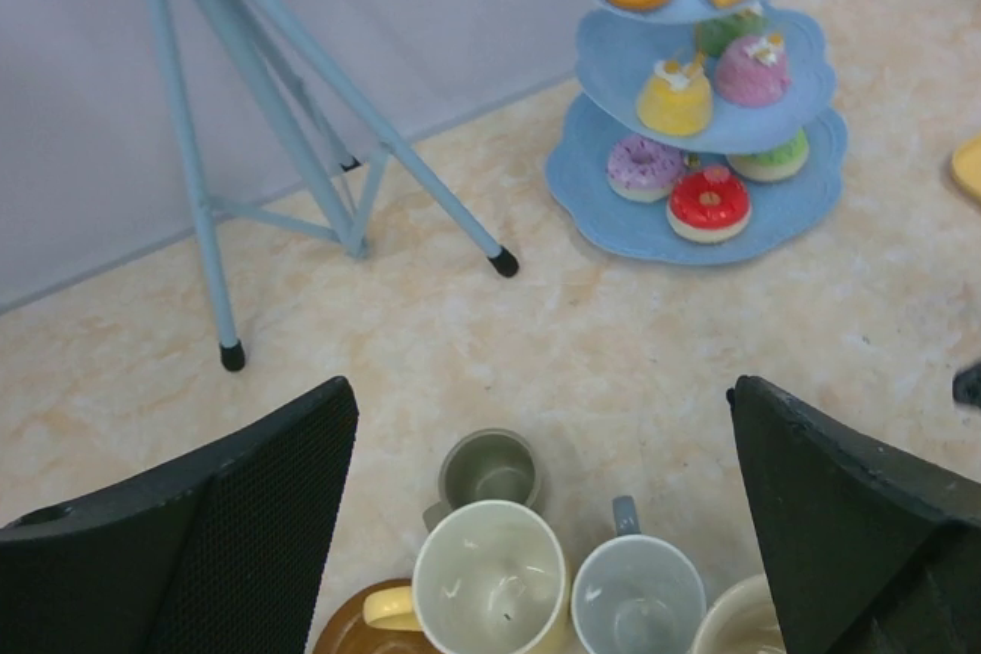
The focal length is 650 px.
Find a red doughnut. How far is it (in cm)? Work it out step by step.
Position in the image: (708, 206)
Opposite edges: (672, 223), (746, 190)
Size in the image = √((746 - 672)² + (223 - 190)²) = 81 px
Real size ≈ 6.6 cm
Depth = focal length × real size / size in the image = 650 × 6.6 / 81 = 53.0 cm
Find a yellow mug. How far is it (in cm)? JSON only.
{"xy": [486, 595], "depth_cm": 41.8}
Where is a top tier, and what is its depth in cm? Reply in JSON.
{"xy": [681, 5], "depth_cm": 40.6}
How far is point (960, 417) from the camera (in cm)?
43.9
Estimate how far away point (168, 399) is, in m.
0.554
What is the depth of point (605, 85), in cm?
49.4
